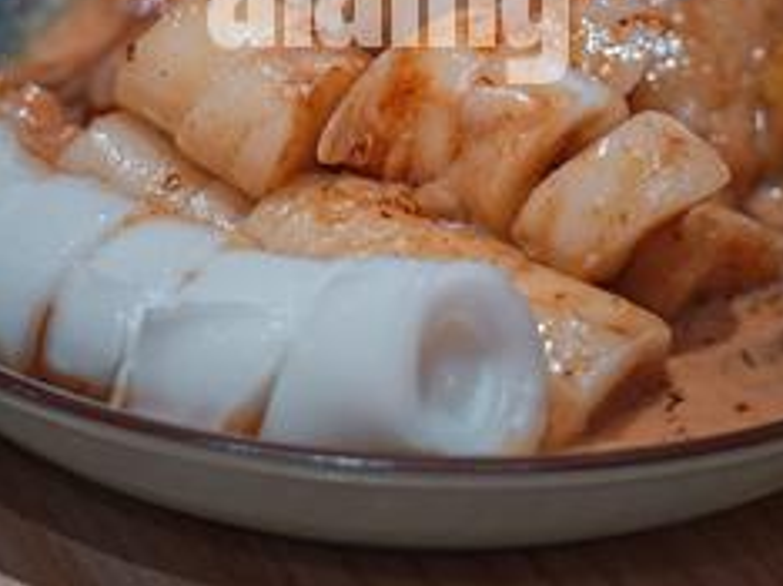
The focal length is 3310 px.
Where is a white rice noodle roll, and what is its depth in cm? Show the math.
Position in the image: (463, 128)
Opposite edges: (326, 128), (614, 125)
Size in pixels = √((614 − 326)² + (128 − 125)²) = 288 px
Actual size ≈ 4.8 cm
Depth = focal length × actual size ÷ size in pixels = 3310 × 4.8 ÷ 288 = 55.2 cm
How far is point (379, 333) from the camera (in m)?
0.50
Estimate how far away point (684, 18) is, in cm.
59.8
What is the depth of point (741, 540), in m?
0.53
